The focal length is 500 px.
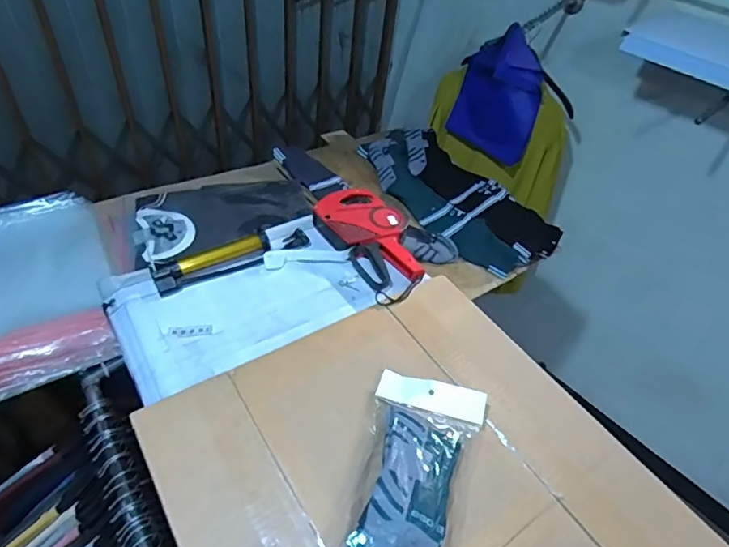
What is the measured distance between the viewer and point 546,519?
0.561 meters

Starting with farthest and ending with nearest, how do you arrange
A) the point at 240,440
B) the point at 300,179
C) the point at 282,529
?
the point at 300,179 → the point at 240,440 → the point at 282,529

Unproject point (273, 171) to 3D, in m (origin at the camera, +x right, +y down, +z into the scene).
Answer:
(-0.219, -0.245, 1.207)

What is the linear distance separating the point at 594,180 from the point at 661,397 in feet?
2.422

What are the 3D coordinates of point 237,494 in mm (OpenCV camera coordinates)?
(-142, 248, 560)

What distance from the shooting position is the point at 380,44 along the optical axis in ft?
6.851

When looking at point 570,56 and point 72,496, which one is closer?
point 72,496

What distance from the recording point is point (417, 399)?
2.113 feet

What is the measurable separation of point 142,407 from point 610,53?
1.486 metres

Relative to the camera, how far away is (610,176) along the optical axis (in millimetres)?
1562

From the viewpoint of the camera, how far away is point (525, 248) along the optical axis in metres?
1.076

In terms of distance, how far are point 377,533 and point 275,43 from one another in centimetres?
179.7

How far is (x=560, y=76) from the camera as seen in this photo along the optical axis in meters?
1.536

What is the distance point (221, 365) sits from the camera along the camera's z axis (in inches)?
27.09

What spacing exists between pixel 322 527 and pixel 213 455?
15.3 centimetres

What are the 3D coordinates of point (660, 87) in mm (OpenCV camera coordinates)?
(818, -512, 1388)

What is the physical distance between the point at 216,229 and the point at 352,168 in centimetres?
40.3

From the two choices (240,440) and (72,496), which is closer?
(240,440)

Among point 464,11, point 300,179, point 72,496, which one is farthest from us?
point 464,11

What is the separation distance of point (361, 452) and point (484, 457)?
0.151 meters

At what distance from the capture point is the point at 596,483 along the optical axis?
59.9 centimetres

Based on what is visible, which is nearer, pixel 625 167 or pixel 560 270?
pixel 625 167

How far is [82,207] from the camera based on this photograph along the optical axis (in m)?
1.053
